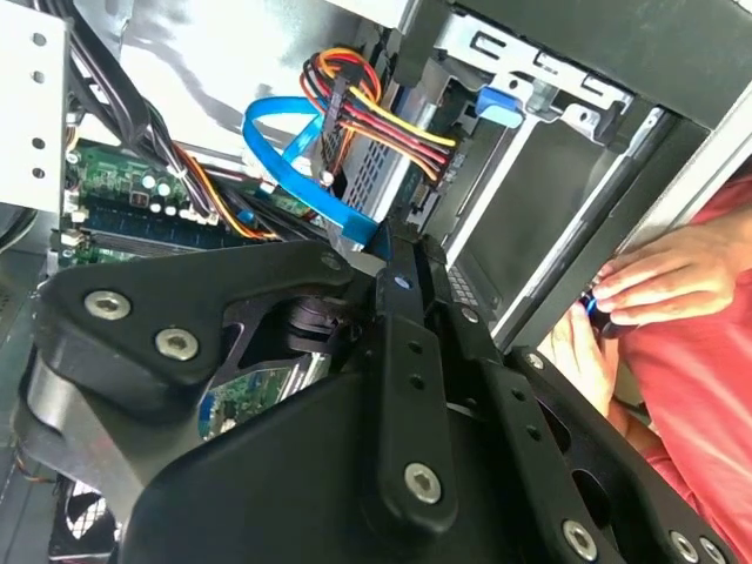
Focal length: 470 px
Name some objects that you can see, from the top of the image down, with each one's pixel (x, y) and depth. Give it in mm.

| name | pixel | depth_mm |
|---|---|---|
| black cable bundle | [101, 86] | 167 |
| multicolored power cable | [362, 113] | 170 |
| green circuit board | [101, 172] | 292 |
| black cable bundle | [24, 220] | 292 |
| black cable bundle | [287, 227] | 278 |
| green circuit board | [85, 254] | 324 |
| green circuit board | [225, 407] | 446 |

